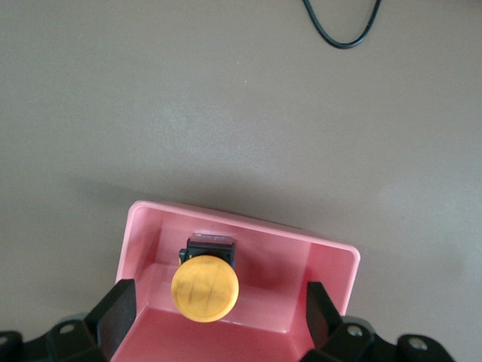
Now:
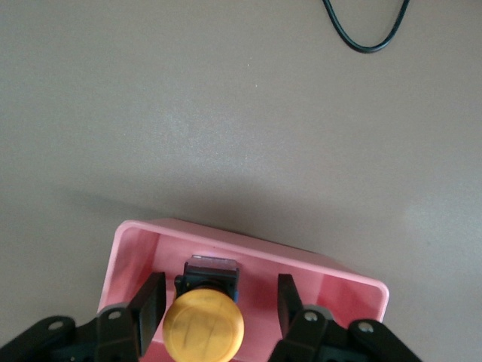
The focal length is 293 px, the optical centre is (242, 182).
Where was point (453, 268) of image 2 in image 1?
[424, 238]
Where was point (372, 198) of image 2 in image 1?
[351, 179]
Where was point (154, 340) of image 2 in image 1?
[163, 309]
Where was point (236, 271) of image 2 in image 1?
[232, 245]
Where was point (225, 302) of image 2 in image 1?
[222, 265]
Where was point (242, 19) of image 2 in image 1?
[231, 21]
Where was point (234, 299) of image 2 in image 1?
[231, 265]
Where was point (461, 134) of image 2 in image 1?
[430, 120]
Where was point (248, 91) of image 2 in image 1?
[239, 86]
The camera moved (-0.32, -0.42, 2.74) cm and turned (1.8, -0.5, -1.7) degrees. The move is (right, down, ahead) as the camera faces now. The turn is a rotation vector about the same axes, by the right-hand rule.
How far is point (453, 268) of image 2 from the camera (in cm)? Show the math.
In image 1: (424, 238)
Lens distortion: small
Corrected for the turn = (424, 238) rotated by (-1.8, 0.5, 1.7) degrees = (427, 253)
Shift in x = 427 - 453 = -26 px
Pixels from centre = 427 - 242 = 185 px
Depth = (focal length × move right - pixels from centre × move ahead) / shift = (293 × (-0.32) - 185 × 2.74) / (-26) = (-93.76 - 506.9) / (-26) = -600.66 / (-26) = 23.1 cm
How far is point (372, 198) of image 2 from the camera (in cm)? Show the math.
In image 1: (351, 179)
Lens distortion: small
Corrected for the turn = (351, 179) rotated by (-1.8, 0.5, 1.7) degrees = (354, 191)
Shift in x = 354 - 372 = -18 px
Pixels from centre = 354 - 242 = 112 px
Depth = (focal length × move right - pixels from centre × move ahead) / shift = (293 × (-0.32) - 112 × 2.74) / (-18) = (-93.76 - 306.88) / (-18) = -400.64 / (-18) = 22.3 cm
